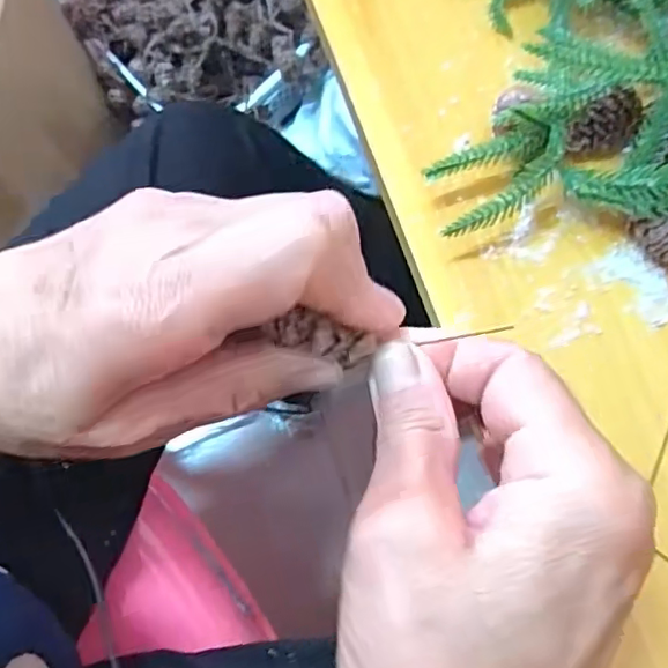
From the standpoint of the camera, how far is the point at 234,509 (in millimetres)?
769

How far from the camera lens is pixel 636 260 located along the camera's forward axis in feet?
0.955

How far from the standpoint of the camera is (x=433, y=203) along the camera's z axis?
0.303 m

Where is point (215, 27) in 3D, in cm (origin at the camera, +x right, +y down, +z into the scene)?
(-13.1, -34.0, 75.6)

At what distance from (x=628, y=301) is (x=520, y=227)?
2.15 inches

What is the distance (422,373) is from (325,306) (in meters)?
0.032

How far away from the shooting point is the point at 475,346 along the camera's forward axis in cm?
18.4

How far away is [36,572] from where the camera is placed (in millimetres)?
368

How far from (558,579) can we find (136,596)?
0.372 meters

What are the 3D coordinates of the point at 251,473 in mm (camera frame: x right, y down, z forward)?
(-94, 159, 777)

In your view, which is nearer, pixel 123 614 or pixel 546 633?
pixel 546 633

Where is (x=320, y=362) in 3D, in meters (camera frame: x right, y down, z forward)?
(-0.003, 0.007, 0.178)

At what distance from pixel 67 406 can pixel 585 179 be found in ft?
0.730

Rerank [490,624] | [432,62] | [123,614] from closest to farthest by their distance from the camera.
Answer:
[490,624] < [432,62] < [123,614]

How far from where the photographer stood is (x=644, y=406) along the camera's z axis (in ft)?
0.902

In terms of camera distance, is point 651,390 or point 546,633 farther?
point 651,390

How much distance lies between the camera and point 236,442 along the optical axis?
78.4 cm

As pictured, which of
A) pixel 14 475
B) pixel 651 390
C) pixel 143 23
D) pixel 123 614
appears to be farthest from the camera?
pixel 143 23

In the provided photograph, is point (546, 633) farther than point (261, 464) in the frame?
No

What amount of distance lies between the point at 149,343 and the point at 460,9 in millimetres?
266

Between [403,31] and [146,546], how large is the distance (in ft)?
1.171

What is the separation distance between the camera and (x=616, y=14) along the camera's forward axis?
1.078 feet

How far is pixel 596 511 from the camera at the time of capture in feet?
0.457
